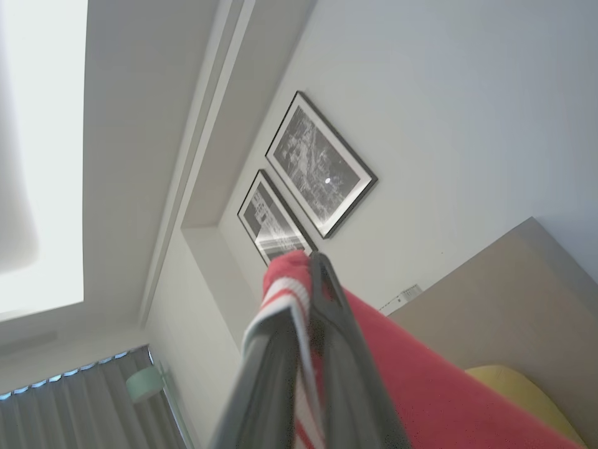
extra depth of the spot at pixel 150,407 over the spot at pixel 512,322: 218.2 centimetres
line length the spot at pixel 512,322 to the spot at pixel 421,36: 97.3 centimetres
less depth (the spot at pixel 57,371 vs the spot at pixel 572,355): the spot at pixel 572,355
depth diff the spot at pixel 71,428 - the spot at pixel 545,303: 184.7 centimetres
